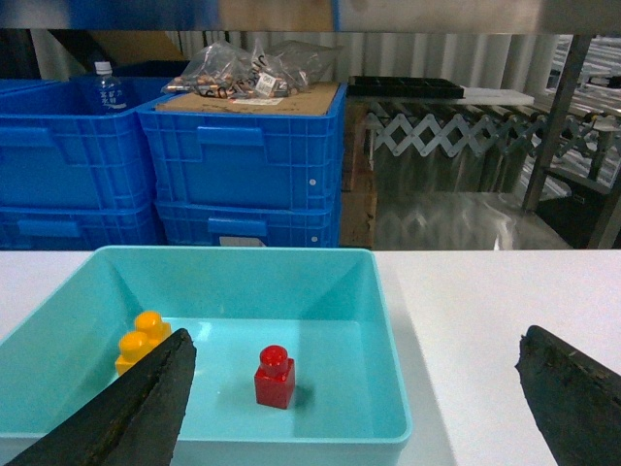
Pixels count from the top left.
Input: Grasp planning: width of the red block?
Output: 1.5 in
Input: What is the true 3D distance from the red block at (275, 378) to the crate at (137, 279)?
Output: 8.5 in
